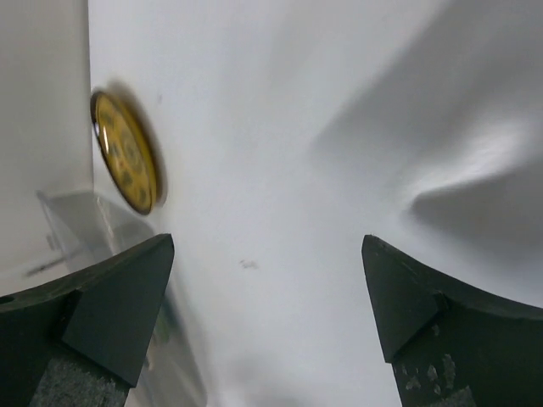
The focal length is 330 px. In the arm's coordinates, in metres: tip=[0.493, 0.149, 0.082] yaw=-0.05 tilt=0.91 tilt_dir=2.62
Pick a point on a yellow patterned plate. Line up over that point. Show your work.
Yellow patterned plate: at (123, 143)
Where the gripper would land: (345, 204)
Gap right in the picture ~ -0.320 m
Gap up in the picture ~ -0.045 m (measured in the arm's xy plane; from this camera angle, the point appears above the landing spot)
Picture right, in the arm's axes = (cos(yaw), sin(yaw)) = (cos(-0.05), sin(-0.05)) = (0.999, -0.050)
Picture up, in the arm's axes = (-sin(yaw), cos(yaw)) = (0.050, 0.999)
Move = gap right * picture right + gap up * picture up = -0.320 * (0.999, -0.050) + (-0.045) * (0.050, 0.999) = (-0.322, -0.029) m
Target = tip + move = (0.493, 0.149) + (-0.322, -0.029) = (0.171, 0.120) m
Length of the move = sqrt((-0.322)**2 + (-0.029)**2) = 0.323 m
Lined up to begin with (within 0.02 m)? 0.323 >= 0.02, so no
